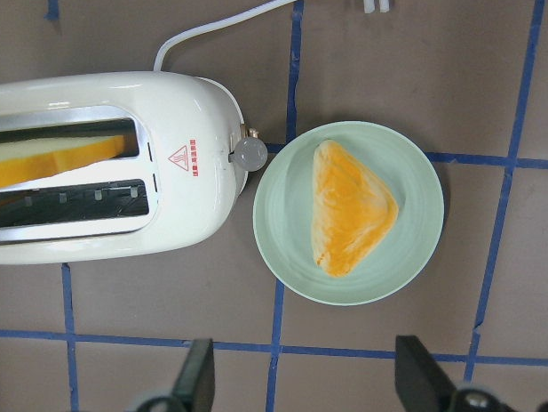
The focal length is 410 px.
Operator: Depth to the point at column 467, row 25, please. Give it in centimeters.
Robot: Approx. 40.9 centimeters
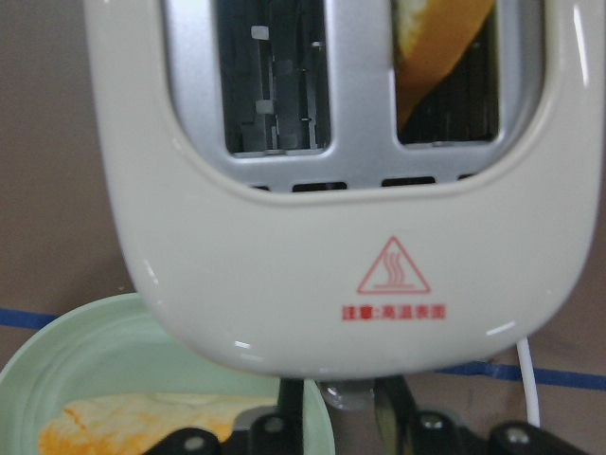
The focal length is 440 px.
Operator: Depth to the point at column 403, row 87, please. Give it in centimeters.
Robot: Approx. 11.3 centimeters
